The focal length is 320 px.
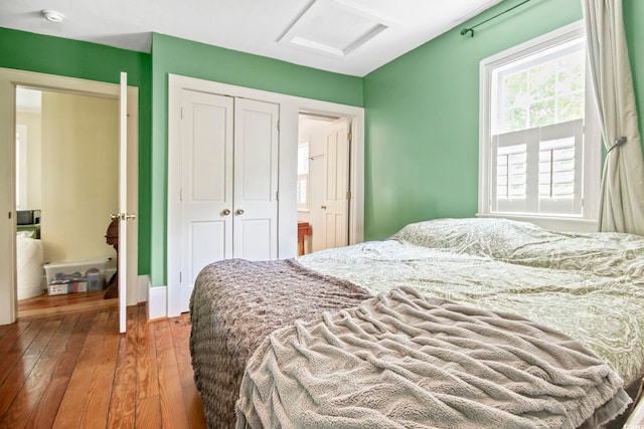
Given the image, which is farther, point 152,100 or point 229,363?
point 152,100

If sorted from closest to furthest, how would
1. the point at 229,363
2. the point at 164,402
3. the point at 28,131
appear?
the point at 229,363 < the point at 164,402 < the point at 28,131

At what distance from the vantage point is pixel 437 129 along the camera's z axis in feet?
9.56

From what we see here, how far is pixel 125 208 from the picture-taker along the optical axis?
2426 mm

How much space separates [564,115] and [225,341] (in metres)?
2.42

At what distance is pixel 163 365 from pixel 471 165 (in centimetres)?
270

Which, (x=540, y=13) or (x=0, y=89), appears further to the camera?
(x=0, y=89)

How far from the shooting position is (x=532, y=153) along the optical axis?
2244 millimetres

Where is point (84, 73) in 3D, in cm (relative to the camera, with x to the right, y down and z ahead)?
(-219, -130, 292)

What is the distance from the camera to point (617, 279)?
1.31 meters

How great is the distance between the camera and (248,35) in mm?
2873

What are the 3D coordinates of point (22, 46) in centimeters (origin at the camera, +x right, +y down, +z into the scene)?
(-256, -144, 271)

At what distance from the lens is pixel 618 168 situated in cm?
177

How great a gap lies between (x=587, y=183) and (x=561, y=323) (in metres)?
1.49

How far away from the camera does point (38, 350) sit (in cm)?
217

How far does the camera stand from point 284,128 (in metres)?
3.39

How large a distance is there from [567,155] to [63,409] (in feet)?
10.5

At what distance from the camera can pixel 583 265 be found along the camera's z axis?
1501 millimetres

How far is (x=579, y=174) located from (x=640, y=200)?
368 mm

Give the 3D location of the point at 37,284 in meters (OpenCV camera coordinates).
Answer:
(-3.10, 0.77, 3.45)

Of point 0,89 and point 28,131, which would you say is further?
point 28,131

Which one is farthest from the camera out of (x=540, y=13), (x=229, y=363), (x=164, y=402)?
(x=540, y=13)

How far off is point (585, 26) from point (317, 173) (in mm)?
3609
